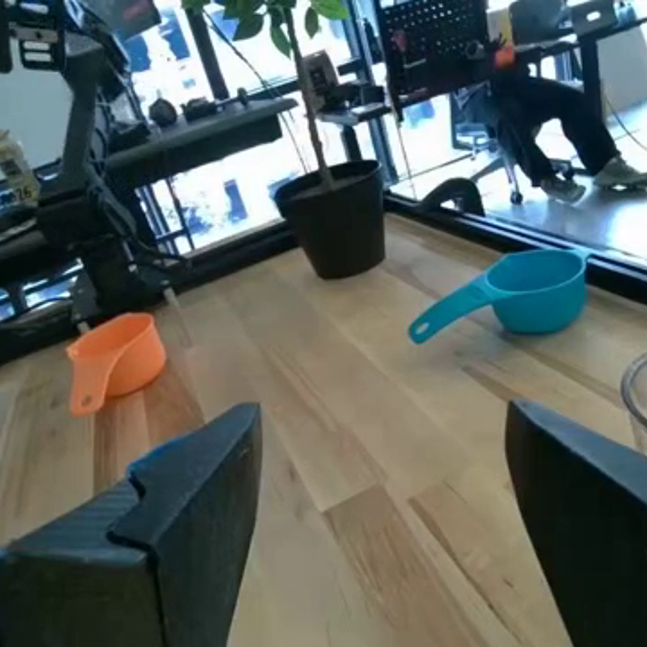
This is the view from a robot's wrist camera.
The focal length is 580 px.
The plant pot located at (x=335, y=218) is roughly ten centimetres across.
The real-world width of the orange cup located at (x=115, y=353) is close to eight centimetres.
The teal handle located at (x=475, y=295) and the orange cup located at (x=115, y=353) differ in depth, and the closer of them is the teal handle.
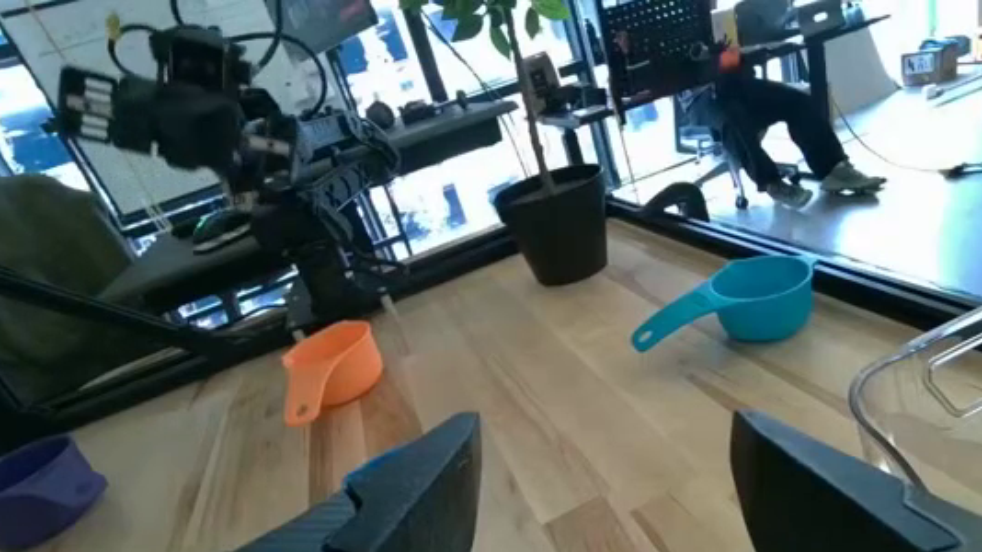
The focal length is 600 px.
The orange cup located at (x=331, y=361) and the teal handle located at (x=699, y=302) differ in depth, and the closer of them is the teal handle.
